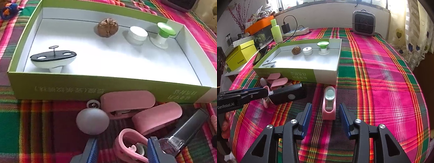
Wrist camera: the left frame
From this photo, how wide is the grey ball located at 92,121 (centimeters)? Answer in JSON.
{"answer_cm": 2.4}

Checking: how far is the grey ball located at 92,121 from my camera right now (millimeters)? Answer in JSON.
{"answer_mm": 117}

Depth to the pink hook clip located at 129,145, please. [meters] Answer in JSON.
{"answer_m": 0.129}

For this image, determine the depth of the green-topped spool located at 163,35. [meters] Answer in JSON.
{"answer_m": 0.225}

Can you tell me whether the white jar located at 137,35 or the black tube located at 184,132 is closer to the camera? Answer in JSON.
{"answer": "black tube"}

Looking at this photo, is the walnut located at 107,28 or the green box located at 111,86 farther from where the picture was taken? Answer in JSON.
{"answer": "walnut"}

